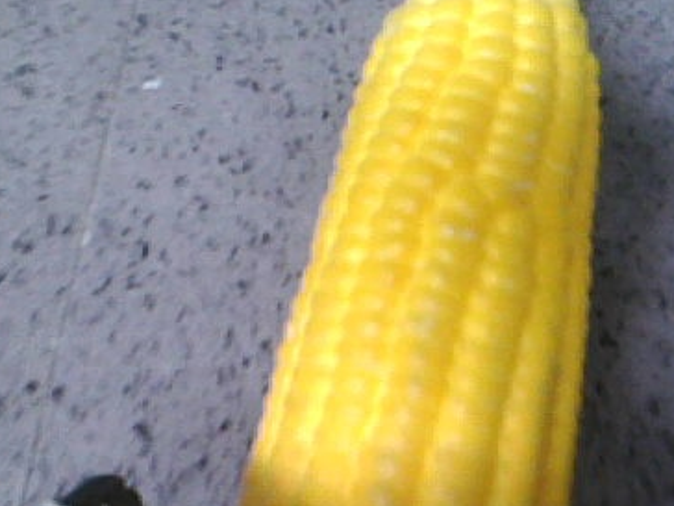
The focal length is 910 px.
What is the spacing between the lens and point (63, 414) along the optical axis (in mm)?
171

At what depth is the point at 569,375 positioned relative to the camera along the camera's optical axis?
0.13 meters

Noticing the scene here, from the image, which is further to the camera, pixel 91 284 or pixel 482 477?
pixel 91 284

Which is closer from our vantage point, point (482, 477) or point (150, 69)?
point (482, 477)

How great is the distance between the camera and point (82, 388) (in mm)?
172

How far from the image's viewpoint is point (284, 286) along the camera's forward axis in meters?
0.17

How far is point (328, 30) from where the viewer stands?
182 mm

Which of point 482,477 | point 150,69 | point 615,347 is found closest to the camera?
point 482,477

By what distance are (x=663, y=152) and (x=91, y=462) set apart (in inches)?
4.75

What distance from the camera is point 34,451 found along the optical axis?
0.17m

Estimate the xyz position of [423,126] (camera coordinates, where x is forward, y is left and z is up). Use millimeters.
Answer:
(136, -13, 19)

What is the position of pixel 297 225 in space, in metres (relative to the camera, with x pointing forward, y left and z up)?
(0.175, 0.007, 0.005)

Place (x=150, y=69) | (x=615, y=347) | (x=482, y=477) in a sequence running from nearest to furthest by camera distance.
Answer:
(x=482, y=477) < (x=615, y=347) < (x=150, y=69)

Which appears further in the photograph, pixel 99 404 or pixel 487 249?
pixel 99 404

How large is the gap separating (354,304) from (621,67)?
3.23 inches

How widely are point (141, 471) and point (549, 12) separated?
106 millimetres

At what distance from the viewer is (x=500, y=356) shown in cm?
12.5

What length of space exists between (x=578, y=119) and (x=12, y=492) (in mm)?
118

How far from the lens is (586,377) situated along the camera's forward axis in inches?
6.43

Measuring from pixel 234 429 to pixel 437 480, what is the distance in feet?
0.19

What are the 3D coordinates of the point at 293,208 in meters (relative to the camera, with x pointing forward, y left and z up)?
(0.175, 0.008, 0.008)

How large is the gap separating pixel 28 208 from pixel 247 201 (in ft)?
0.14

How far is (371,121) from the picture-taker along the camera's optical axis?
14.2cm
